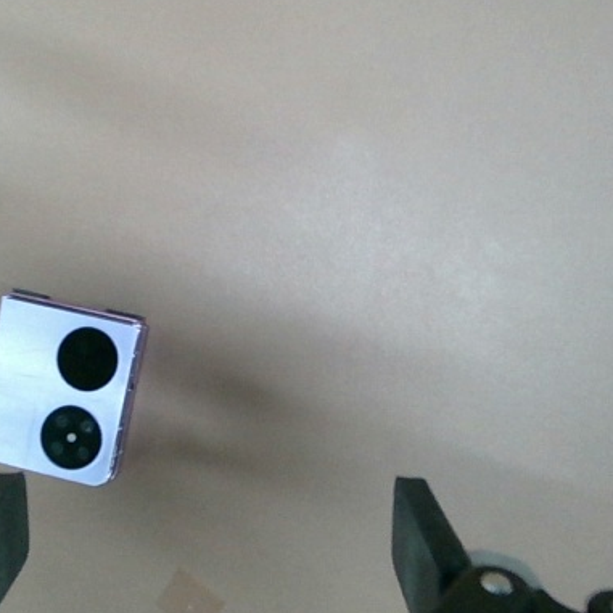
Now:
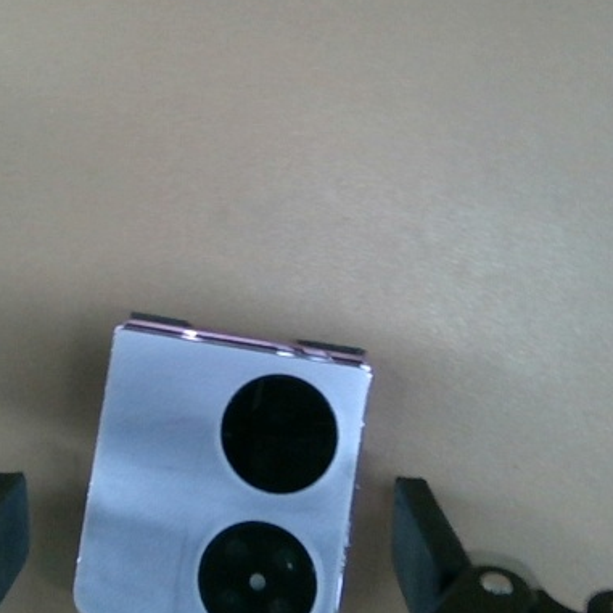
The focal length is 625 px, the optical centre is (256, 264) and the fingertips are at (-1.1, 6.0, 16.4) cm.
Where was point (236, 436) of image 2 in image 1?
[64, 359]
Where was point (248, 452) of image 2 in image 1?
[70, 368]
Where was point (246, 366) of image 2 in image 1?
[73, 321]
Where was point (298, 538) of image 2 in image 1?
[93, 415]
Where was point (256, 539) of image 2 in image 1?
[72, 415]
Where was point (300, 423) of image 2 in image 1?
[98, 354]
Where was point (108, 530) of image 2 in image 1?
out of view
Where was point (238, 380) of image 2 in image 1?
[67, 329]
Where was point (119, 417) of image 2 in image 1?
[2, 347]
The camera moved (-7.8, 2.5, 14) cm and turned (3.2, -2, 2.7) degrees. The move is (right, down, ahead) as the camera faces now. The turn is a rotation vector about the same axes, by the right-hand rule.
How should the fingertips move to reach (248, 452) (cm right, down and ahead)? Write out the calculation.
In image 1: (70, 368)
Lens distortion: small
Corrected for the turn = (70, 368) rotated by (-3.2, 2, -2.7) degrees = (97, 411)
Disparity in x = 97 - 248 = -151 px
Pixels from centre = 97 - 256 = -159 px
Depth = (focal length * move right - pixels from centre * move ahead) / disparity = (625 * (-7.8) - (-159) * 14) / (-151) = (-4875 - (-2226)) / (-151) = -2649 / (-151) = 17.5 cm
Right of the camera = (x - centre x) * depth / focal length = (248 - 256) * 17.5 / 625 = -0.2 cm
Down from the camera = (y - centre y) * depth / focal length = (452 - 264) * 17.5 / 625 = 5.3 cm
From the fingertips = (right, down, depth) - fingertips = (-0.2, 5.3, 17.5) - (-1.1, 6.0, 16.4) = (0.9, -0.7, 1.1) cm
Is that point where the fingertips would close? maybe
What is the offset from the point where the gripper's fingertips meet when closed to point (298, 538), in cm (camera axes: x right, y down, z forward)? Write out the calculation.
In image 1: (93, 415)
Lens distortion: small
Corrected for the turn = (93, 415) rotated by (-3.2, 2, -2.7) degrees = (122, 458)
Disparity in x = 122 - 298 = -176 px
Pixels from centre = 122 - 256 = -134 px
Depth = (focal length * move right - pixels from centre * move ahead) / disparity = (625 * (-7.8) - (-134) * 14) / (-176) = (-4875 - (-1876)) / (-176) = -2999 / (-176) = 17.0 cm
Right of the camera = (x - centre x) * depth / focal length = (298 - 256) * 17.0 / 625 = 1.1 cm
Down from the camera = (y - centre y) * depth / focal length = (538 - 264) * 17.0 / 625 = 7.5 cm
From the fingertips = (right, down, depth) - fingertips = (1.1, 7.5, 17.0) - (-1.1, 6.0, 16.4) = (2.2, 1.5, 0.6) cm
Is that point where the fingertips would close? maybe
